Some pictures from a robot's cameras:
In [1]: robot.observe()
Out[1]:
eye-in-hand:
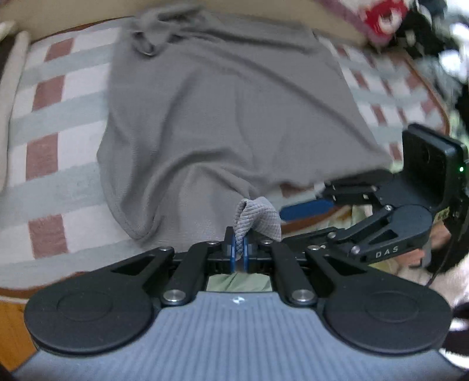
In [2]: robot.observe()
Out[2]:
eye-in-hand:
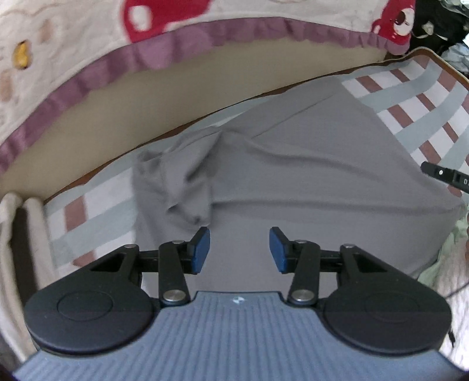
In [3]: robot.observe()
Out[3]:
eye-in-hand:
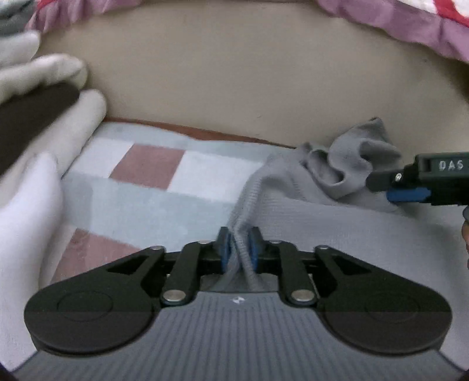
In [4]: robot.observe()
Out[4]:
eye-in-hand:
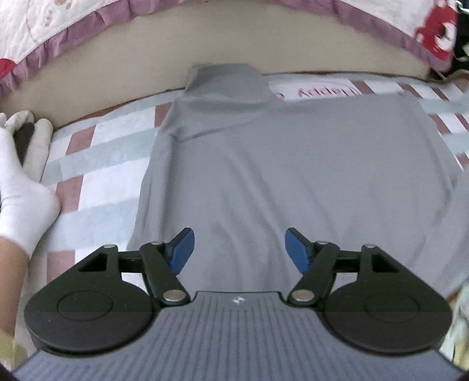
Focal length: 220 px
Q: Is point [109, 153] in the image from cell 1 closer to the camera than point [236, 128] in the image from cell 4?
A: yes
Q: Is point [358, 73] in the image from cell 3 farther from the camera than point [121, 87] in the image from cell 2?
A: no
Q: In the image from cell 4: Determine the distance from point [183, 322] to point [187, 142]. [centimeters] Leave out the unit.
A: 30.5
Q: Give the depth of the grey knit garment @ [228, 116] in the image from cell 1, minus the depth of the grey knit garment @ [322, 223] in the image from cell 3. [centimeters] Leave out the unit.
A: 17.0
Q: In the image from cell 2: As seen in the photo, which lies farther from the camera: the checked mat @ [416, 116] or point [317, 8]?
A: checked mat @ [416, 116]
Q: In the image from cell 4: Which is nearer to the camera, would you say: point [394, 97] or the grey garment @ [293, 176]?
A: grey garment @ [293, 176]
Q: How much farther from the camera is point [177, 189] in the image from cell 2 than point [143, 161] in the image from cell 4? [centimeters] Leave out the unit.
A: 4.9
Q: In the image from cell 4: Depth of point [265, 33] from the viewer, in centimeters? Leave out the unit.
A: 35.5
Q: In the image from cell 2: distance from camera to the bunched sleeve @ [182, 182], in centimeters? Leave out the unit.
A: 36.4
